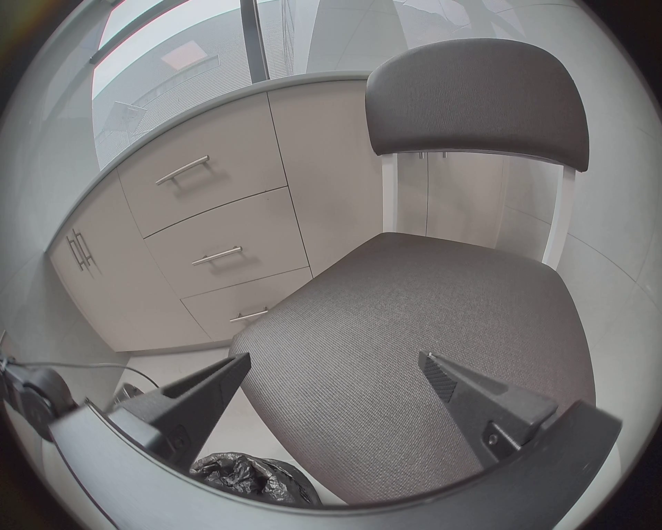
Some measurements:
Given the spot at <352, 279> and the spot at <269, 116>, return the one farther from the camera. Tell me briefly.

The spot at <269, 116>.

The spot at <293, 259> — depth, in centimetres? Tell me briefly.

About 48.9 centimetres.

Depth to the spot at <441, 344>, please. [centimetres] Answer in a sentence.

The camera is 12.8 centimetres from the spot at <441, 344>.

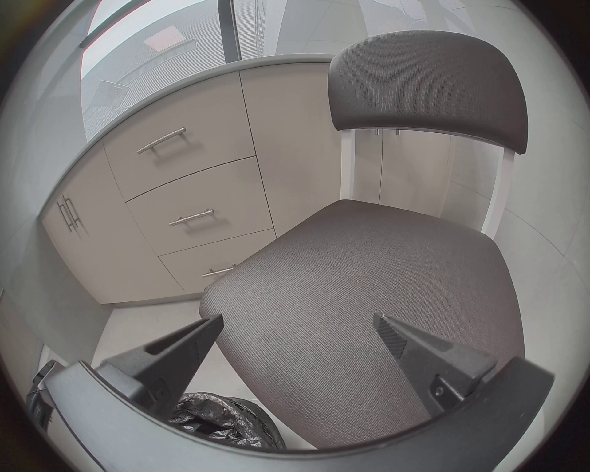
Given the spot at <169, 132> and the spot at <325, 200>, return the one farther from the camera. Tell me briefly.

The spot at <325, 200>.

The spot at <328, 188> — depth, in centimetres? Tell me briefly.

About 46.9 centimetres.

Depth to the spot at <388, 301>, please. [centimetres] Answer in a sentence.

The camera is 13.0 centimetres from the spot at <388, 301>.

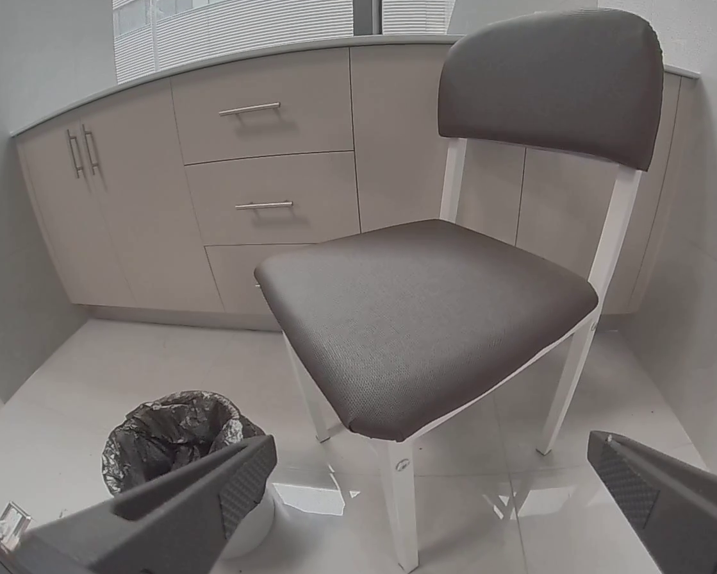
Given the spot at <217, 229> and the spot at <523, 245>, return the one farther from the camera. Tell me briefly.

The spot at <217, 229>.

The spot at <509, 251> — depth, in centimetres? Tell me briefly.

About 47.4 centimetres.

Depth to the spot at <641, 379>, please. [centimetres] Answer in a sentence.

The camera is 69.5 centimetres from the spot at <641, 379>.

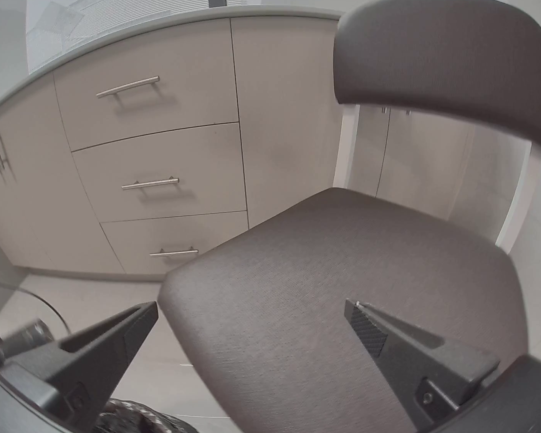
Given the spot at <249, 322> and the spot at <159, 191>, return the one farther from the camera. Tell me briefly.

The spot at <159, 191>.

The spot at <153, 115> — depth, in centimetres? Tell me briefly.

About 35.1 centimetres.

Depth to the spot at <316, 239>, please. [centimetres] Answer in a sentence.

The camera is 23.9 centimetres from the spot at <316, 239>.

